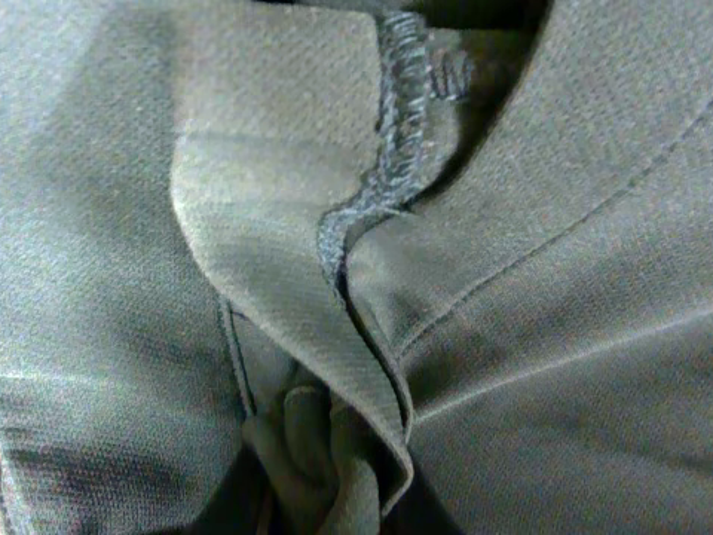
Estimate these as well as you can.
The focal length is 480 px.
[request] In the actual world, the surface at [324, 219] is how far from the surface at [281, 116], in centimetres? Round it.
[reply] 2
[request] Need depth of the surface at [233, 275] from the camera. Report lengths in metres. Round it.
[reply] 0.08
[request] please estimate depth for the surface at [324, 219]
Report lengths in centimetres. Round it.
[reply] 9
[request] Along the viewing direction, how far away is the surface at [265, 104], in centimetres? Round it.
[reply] 8
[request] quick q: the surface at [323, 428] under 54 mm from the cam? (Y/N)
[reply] N
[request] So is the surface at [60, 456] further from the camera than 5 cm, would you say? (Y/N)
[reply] Y
